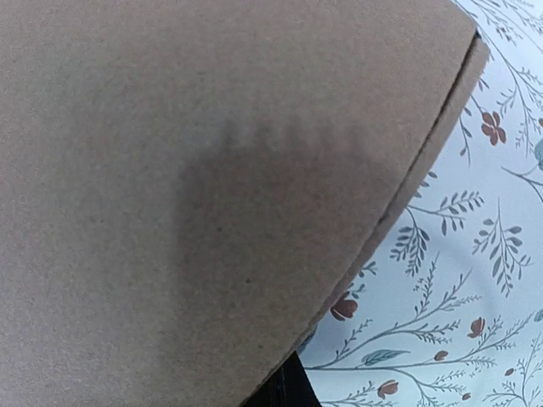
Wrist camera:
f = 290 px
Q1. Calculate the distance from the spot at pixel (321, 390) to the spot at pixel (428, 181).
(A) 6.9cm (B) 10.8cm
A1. B

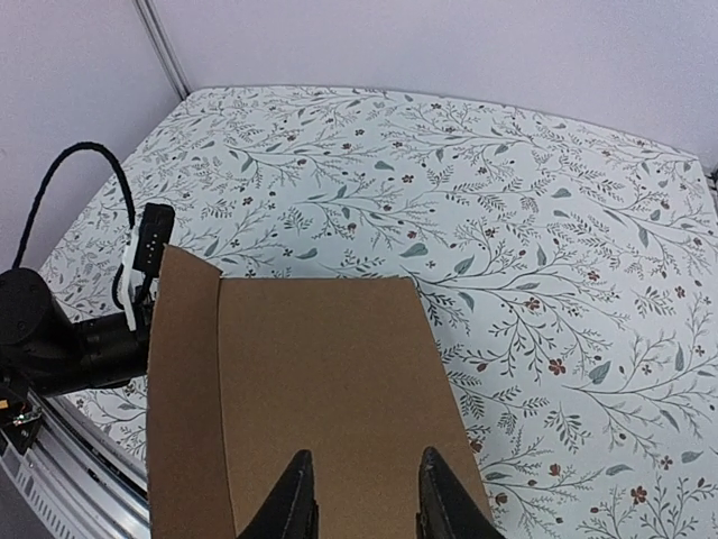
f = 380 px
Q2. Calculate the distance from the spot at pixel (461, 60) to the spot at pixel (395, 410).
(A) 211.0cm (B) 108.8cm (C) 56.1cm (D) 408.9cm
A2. C

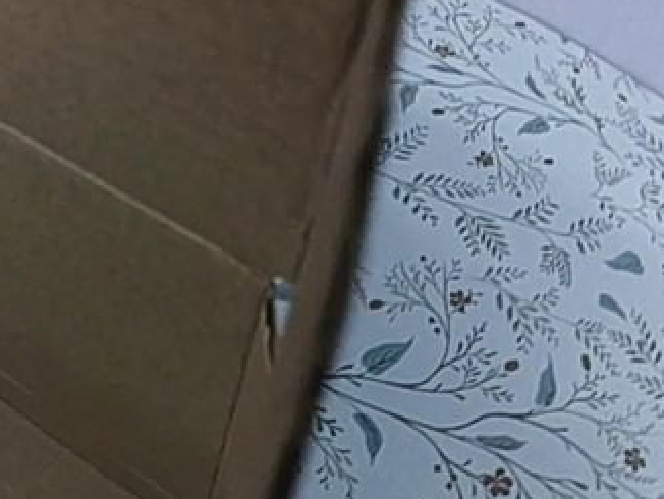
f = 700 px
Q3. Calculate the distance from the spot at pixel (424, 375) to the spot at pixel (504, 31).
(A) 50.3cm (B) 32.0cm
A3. B

